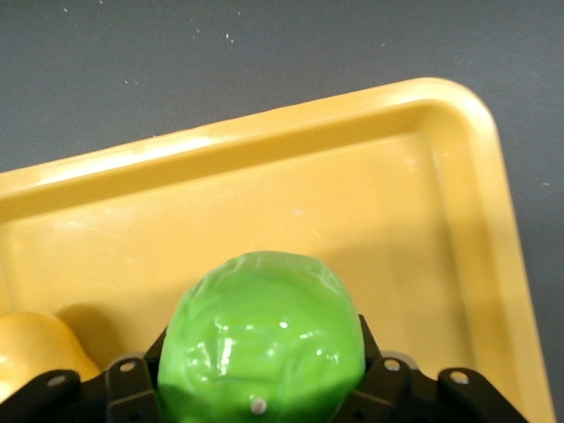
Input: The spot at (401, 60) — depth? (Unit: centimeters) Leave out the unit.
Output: 20.9
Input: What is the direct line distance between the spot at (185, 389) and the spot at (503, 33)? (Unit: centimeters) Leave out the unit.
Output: 25.4
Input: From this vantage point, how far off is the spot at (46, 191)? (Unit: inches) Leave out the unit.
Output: 7.8
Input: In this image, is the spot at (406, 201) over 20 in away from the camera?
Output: No
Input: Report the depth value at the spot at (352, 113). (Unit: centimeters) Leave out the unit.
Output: 18.6
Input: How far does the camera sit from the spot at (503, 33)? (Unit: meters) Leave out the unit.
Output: 0.207
